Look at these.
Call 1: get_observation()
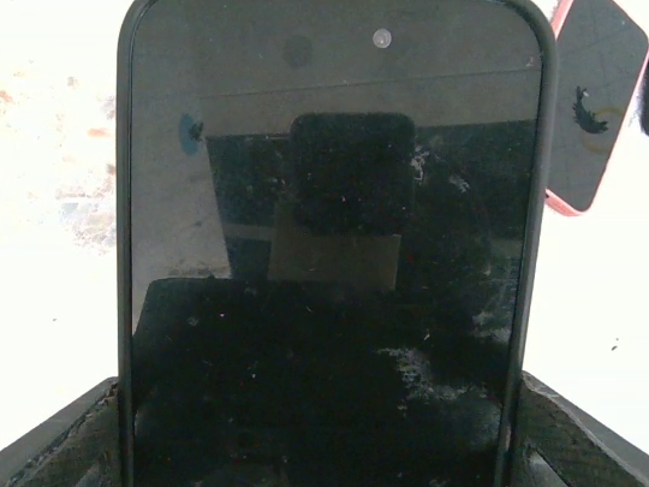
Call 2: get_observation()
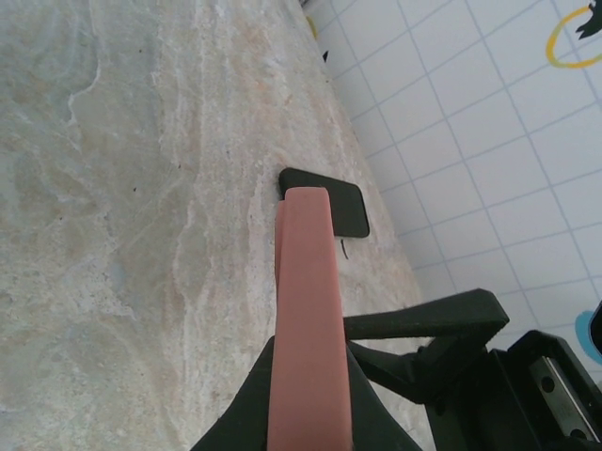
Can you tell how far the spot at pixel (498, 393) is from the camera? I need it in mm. That's 160 millimetres.
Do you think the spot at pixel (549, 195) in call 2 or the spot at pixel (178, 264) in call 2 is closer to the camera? The spot at pixel (178, 264) in call 2 is closer.
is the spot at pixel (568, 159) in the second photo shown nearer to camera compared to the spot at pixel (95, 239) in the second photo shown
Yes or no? no
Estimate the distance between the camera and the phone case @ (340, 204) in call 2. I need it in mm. 459 millimetres, roughly.
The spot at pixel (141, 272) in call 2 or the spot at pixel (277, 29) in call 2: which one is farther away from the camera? The spot at pixel (277, 29) in call 2 is more distant.
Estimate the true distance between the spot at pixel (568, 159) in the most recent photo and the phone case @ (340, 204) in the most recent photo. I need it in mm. 304 millimetres or so.
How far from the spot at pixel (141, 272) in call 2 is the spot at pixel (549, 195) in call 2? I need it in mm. Straight line: 514 millimetres.
